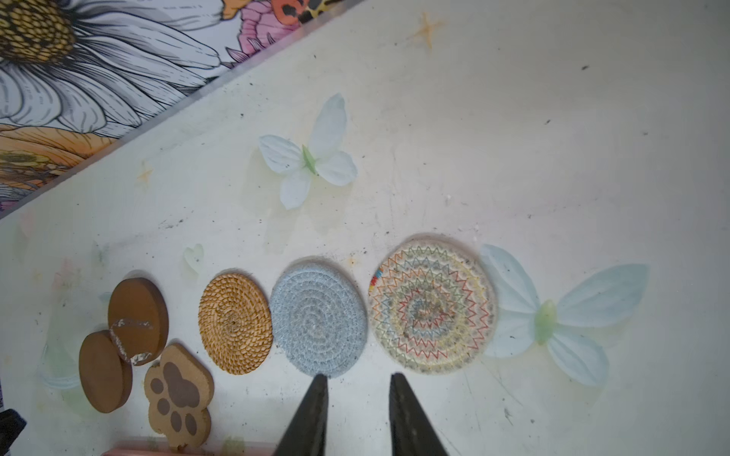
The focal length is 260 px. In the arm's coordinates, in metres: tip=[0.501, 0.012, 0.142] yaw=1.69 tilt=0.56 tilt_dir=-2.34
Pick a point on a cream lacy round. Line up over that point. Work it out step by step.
Cream lacy round: at (432, 308)
Going straight down, the gripper lands at: (412, 296)
Gap right in the image: about 0.017 m
Gap up in the image: about -0.008 m
Image right, in the arm's axes = (cos(yaw), sin(yaw)) = (cos(1.69), sin(1.69)) = (-0.119, 0.993)
Image up, in the arm's axes = (-sin(yaw), cos(yaw)) = (-0.993, -0.119)
Move = gap right * image right + gap up * image up = 0.017 * (-0.119, 0.993) + (-0.008) * (-0.993, -0.119) = (0.006, 0.018) m
Target = tip + move = (0.501, 0.012) + (0.006, 0.018) = (0.507, 0.030) m
Length of the move = sqrt(0.006^2 + 0.018^2) = 0.019 m
Lined up before the move (within 0.02 m)? 0.019 < 0.02, so yes
